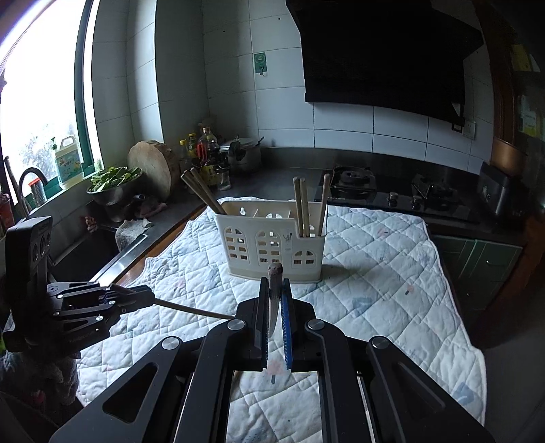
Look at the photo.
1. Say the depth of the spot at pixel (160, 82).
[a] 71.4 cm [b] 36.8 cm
a
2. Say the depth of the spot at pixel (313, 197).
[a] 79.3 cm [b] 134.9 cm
a
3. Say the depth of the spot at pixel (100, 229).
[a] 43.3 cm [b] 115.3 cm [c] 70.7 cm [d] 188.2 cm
c
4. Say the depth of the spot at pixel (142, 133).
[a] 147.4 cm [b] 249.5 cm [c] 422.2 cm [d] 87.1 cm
d
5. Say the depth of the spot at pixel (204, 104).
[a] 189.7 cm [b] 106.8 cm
b
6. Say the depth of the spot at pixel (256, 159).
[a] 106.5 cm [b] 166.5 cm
a
